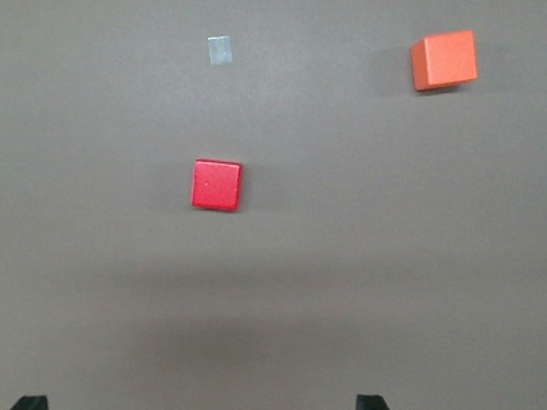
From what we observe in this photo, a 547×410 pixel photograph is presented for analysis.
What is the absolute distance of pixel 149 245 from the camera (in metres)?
0.593

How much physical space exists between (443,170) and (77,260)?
0.431 m

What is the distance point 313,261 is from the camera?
1.970 feet

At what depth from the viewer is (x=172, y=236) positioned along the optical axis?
0.593 metres

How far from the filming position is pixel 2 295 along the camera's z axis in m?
0.593

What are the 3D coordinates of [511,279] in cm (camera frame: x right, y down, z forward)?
(27.0, 8.5, 60.9)

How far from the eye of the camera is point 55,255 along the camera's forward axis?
590 mm

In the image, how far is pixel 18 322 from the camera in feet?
1.957

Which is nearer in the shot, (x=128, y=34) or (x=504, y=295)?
(x=128, y=34)

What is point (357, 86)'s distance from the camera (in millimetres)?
582

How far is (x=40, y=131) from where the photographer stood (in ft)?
1.888

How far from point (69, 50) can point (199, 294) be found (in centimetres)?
31.4

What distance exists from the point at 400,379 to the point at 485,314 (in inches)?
4.90

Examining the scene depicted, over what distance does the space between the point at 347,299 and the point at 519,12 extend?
1.197ft

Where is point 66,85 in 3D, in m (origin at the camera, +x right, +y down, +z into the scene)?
(-0.234, -0.135, 0.571)

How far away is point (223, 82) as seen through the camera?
57.8 cm

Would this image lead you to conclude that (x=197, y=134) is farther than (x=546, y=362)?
No

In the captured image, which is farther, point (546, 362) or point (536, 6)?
point (546, 362)

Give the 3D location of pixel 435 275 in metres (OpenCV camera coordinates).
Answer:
(0.183, 0.081, 0.606)

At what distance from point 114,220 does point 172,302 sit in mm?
116

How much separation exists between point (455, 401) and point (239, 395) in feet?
0.833
